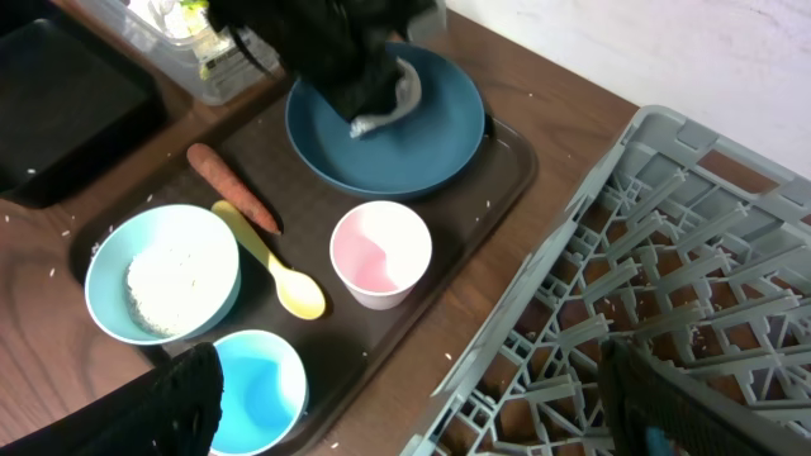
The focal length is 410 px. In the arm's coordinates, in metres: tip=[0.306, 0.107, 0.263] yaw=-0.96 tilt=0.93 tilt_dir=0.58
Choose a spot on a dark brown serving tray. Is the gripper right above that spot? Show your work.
Dark brown serving tray: at (345, 342)
Going straight down, the gripper lands at: (387, 430)
Error right in the image ≈ -0.038 m
Error up in the image ≈ 0.068 m
Image right, in the arm's axes = (cos(yaw), sin(yaw)) = (cos(-0.96), sin(-0.96)) = (0.574, -0.819)
Image up, in the arm's axes = (-sin(yaw), cos(yaw)) = (0.819, 0.574)
Move = error right * image right + error up * image up = -0.038 * (0.574, -0.819) + 0.068 * (0.819, 0.574) = (0.034, 0.070) m
New position = tip + move = (0.306, 0.107) + (0.034, 0.070) = (0.340, 0.177) m
Distance to move = sqrt(0.034^2 + 0.070^2) = 0.078 m
Lined up (within 0.02 m)? 0.078 >= 0.02, so no
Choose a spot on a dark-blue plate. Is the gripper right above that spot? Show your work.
Dark-blue plate: at (393, 165)
Going straight down, the gripper lands at: (387, 430)
Error right in the image ≈ 0.001 m
Error up in the image ≈ 0.254 m
Image right, in the arm's axes = (cos(yaw), sin(yaw)) = (cos(-0.96), sin(-0.96)) = (0.574, -0.819)
Image up, in the arm's axes = (-sin(yaw), cos(yaw)) = (0.819, 0.574)
Move = error right * image right + error up * image up = 0.001 * (0.574, -0.819) + 0.254 * (0.819, 0.574) = (0.209, 0.145) m
New position = tip + move = (0.306, 0.107) + (0.209, 0.145) = (0.515, 0.252) m
Distance to move = sqrt(0.209^2 + 0.145^2) = 0.254 m
Lined up (within 0.02 m)? 0.254 >= 0.02, so no
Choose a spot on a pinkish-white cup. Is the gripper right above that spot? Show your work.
Pinkish-white cup: at (382, 247)
Going straight down, the gripper lands at: (387, 430)
Error right in the image ≈ -0.008 m
Error up in the image ≈ 0.142 m
Image right, in the arm's axes = (cos(yaw), sin(yaw)) = (cos(-0.96), sin(-0.96)) = (0.574, -0.819)
Image up, in the arm's axes = (-sin(yaw), cos(yaw)) = (0.819, 0.574)
Move = error right * image right + error up * image up = -0.008 * (0.574, -0.819) + 0.142 * (0.819, 0.574) = (0.112, 0.088) m
New position = tip + move = (0.306, 0.107) + (0.112, 0.088) = (0.418, 0.195) m
Distance to move = sqrt(0.112^2 + 0.088^2) = 0.142 m
Lined up (within 0.02 m)? 0.142 >= 0.02, so no
